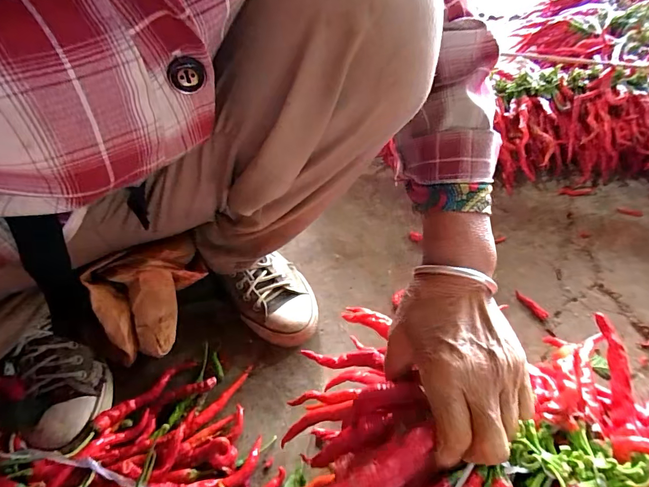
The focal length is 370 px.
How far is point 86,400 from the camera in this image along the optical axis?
0.362 meters

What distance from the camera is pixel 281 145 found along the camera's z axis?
0.201 metres

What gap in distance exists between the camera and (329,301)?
49.8 cm

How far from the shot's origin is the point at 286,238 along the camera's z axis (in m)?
0.373

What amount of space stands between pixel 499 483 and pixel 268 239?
280 mm

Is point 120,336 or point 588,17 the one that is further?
point 588,17

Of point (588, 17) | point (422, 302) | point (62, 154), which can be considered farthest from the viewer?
point (588, 17)

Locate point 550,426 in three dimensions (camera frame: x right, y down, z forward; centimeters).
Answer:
(17.1, 13.8, 28.0)

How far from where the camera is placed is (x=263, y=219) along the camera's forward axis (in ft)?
0.998

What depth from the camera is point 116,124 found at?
0.145m

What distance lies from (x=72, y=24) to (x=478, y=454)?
0.938ft

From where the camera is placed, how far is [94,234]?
331 mm

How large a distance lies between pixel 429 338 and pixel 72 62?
0.775ft

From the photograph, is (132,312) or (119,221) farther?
(132,312)

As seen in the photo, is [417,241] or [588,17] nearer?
[417,241]

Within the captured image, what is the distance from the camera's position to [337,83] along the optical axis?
0.180 meters

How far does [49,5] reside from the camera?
11.1 centimetres

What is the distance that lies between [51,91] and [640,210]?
0.796m

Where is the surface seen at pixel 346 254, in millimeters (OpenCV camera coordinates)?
(33, 16, 558)

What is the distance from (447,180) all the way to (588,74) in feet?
1.938

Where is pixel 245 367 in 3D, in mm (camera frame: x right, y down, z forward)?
(-94, 147, 436)

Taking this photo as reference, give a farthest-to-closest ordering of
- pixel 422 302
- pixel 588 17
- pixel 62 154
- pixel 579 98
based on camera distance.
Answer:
1. pixel 588 17
2. pixel 579 98
3. pixel 422 302
4. pixel 62 154

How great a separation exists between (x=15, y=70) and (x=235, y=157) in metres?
0.134
